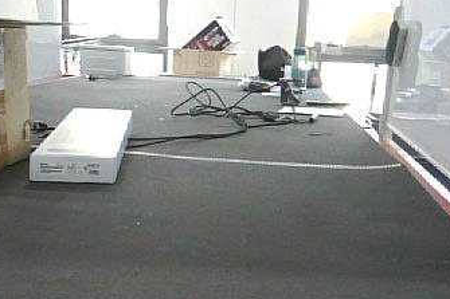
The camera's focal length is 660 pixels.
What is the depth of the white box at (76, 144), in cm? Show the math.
Real span ≈ 14.9 cm
Edge pixels: (41, 144), (126, 146)
Span in the image = sqrt((126 - 41)^2 + (146 - 144)^2) = 85 px
Depth = focal length * real span / span in the image = 660 * 14.9 / 85 = 115.7 cm
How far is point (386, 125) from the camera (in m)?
1.865
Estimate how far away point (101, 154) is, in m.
1.108
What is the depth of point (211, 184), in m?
1.148
